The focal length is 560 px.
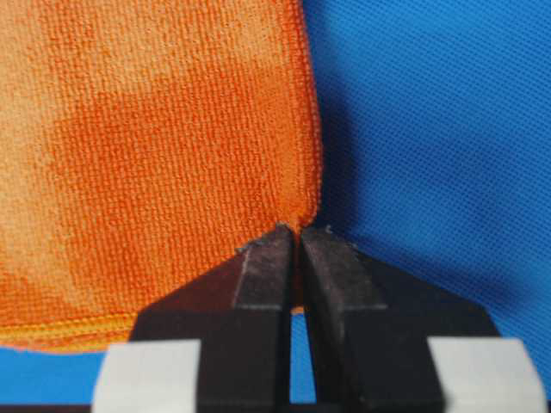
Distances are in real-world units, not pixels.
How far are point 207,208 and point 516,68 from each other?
0.099 meters

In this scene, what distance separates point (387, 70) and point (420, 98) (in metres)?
0.012

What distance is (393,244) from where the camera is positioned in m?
0.163

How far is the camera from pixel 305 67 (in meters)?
0.171

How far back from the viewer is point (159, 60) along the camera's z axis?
0.575ft

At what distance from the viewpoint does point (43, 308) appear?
7.02 inches

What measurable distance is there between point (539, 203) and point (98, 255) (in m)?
0.133

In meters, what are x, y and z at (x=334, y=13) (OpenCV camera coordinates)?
(0.018, -0.059, 0.163)

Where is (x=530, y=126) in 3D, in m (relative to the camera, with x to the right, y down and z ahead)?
(0.072, -0.025, 0.156)

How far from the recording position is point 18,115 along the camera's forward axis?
179mm

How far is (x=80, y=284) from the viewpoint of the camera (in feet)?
0.584

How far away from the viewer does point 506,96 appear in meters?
0.157

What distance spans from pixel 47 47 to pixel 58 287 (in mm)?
77

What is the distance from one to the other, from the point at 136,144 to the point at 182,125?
2.1cm

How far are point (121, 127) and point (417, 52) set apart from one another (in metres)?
0.093

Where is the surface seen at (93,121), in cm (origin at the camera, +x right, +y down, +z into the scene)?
(-5.7, -3.0, 17.8)

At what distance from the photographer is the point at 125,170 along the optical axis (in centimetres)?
17.7

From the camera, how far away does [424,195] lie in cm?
16.1
